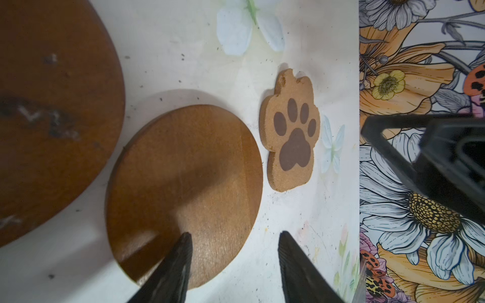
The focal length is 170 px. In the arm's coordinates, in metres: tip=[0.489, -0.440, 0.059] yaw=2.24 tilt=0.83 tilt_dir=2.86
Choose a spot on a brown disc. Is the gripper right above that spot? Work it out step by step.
Brown disc: at (183, 183)
Where the gripper would land: (208, 227)
Error right in the picture: about -0.018 m
Error up in the picture: about 0.031 m
Picture right, in the arm's axes = (cos(yaw), sin(yaw)) = (cos(2.24), sin(2.24)) = (-0.620, 0.784)
Picture up, in the arm's axes = (-sin(yaw), cos(yaw)) = (-0.784, -0.620)
Move = error right * picture right + error up * picture up = -0.018 * (-0.620, 0.784) + 0.031 * (-0.784, -0.620) = (-0.013, -0.033) m
Target = tip + move = (0.489, -0.440) + (-0.013, -0.033) = (0.476, -0.473) m
Distance to move = sqrt((-0.013)^2 + (-0.033)^2) = 0.035 m
Lined up (within 0.02 m)? 0.035 >= 0.02, so no
